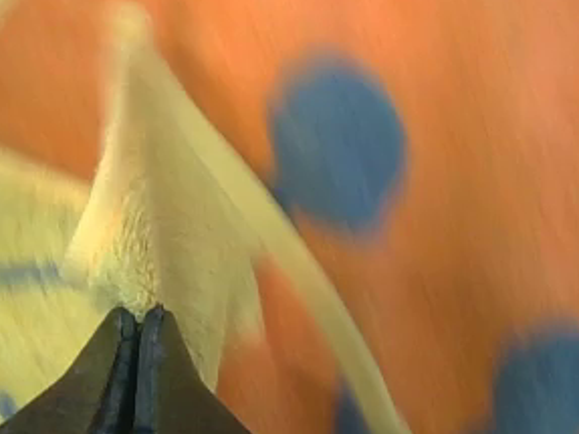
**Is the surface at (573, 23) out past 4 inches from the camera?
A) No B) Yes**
B

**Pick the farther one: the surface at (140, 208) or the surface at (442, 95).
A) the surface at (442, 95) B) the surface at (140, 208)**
A

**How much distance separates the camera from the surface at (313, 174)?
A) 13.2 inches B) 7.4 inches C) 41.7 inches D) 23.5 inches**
B

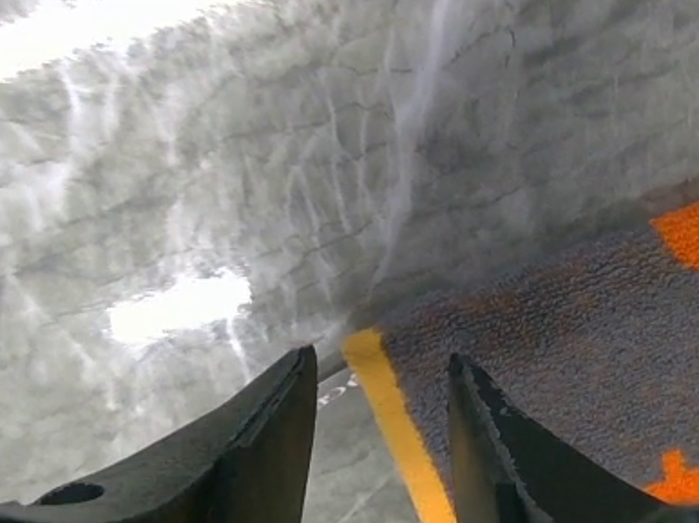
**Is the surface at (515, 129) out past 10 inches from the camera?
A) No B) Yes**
A

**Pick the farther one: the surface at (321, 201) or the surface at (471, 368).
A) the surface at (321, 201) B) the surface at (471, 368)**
A

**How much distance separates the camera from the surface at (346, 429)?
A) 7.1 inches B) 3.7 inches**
A

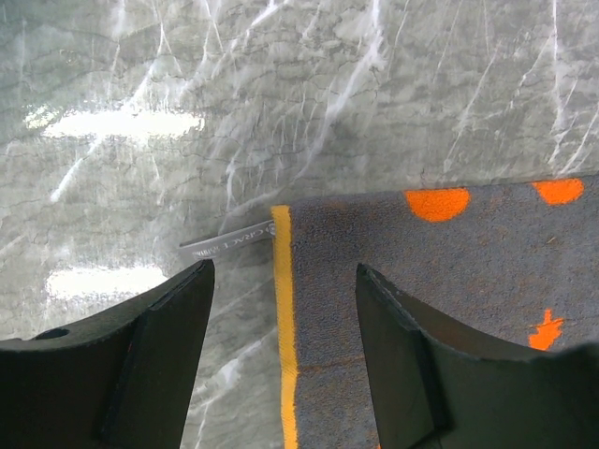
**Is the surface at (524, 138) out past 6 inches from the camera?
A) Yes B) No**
A

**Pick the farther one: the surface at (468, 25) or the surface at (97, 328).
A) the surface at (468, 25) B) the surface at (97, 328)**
A

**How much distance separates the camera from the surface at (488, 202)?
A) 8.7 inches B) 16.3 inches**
A

